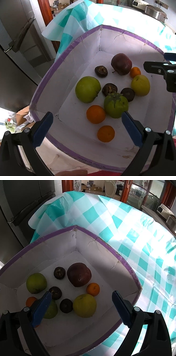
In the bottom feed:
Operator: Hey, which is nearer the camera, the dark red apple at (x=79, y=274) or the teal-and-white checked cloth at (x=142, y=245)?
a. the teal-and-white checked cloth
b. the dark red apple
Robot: b
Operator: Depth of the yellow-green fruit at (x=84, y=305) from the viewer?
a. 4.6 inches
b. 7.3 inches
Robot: b
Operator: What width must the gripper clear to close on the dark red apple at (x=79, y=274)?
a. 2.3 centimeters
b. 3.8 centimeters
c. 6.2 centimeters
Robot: c
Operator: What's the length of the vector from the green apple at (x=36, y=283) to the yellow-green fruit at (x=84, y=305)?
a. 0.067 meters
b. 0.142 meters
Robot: b
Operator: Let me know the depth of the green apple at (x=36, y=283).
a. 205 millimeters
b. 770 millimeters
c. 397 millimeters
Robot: a
